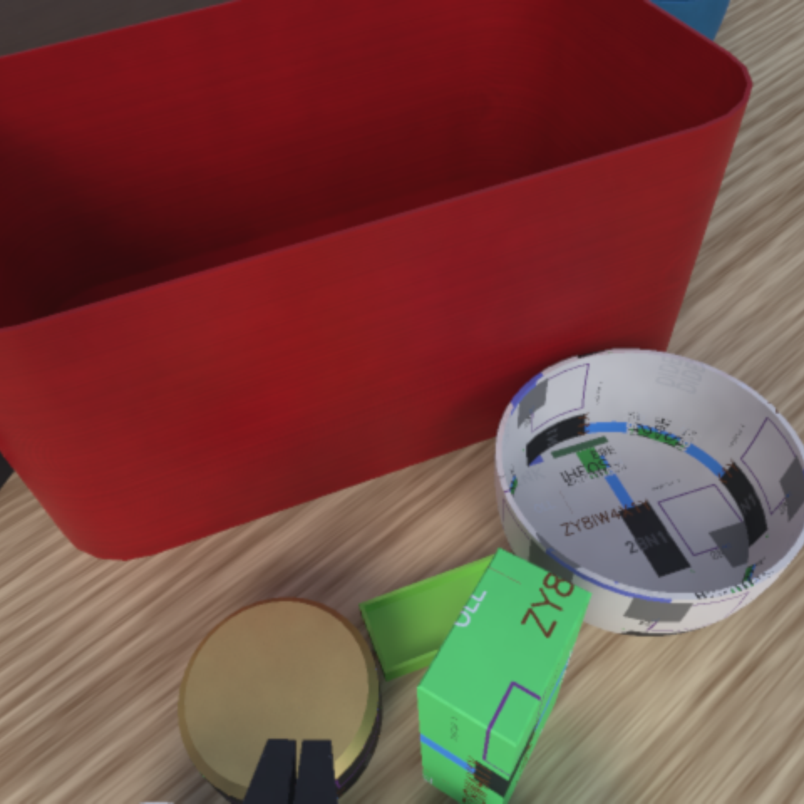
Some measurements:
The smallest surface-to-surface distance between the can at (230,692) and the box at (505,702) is 0.9 inches.
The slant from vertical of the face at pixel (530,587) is 90 deg.
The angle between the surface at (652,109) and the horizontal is 90 deg.
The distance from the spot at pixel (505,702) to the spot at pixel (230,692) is 5.2 inches.
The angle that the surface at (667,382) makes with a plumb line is 4 deg.
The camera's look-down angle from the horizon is 50 deg.
